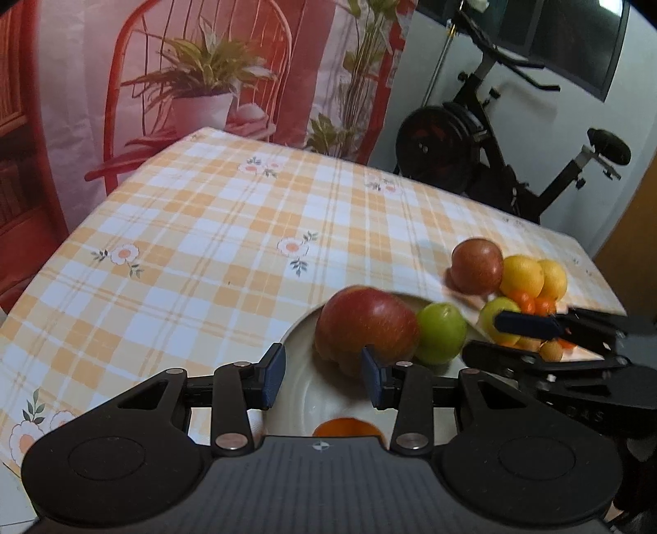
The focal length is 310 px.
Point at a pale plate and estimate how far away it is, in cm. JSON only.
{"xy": [315, 394], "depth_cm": 19.2}
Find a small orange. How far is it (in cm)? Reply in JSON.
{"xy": [546, 307], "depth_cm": 27.7}
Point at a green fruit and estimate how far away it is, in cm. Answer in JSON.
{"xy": [443, 327], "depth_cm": 20.7}
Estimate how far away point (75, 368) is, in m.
0.162
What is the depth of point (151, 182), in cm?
34.3
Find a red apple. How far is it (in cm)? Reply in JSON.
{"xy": [359, 316], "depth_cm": 18.2}
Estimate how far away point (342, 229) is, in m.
0.346
